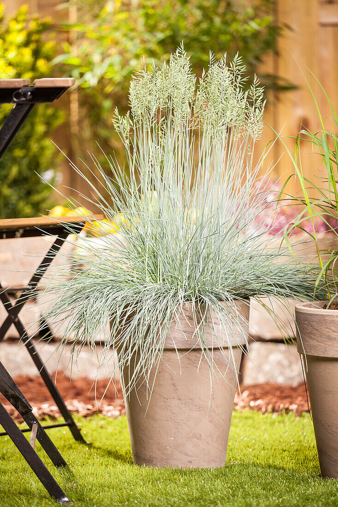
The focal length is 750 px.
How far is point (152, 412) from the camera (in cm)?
135.7
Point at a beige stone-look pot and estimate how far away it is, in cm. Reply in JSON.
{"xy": [186, 400], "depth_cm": 134.2}
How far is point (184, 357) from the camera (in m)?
1.342
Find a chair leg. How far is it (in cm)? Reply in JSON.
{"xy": [50, 383], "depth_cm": 148.4}
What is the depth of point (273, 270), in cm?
139.8
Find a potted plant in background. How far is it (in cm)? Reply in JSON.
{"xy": [180, 258], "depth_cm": 136.0}
